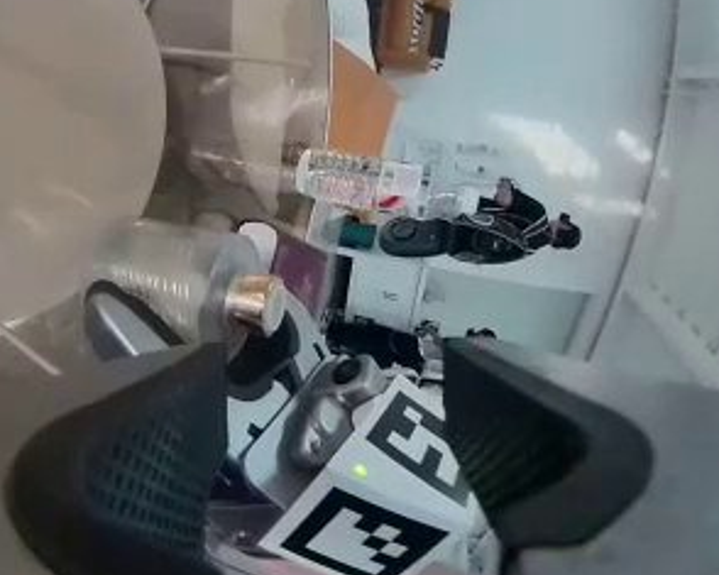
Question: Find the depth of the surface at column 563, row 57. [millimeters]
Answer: 2537

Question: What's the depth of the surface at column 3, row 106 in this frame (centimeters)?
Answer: 26

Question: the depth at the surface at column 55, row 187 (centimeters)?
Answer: 37

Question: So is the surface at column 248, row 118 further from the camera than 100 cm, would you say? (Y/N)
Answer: N

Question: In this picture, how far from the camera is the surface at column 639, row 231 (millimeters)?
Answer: 3091

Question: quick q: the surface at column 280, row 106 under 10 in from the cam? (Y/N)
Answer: N

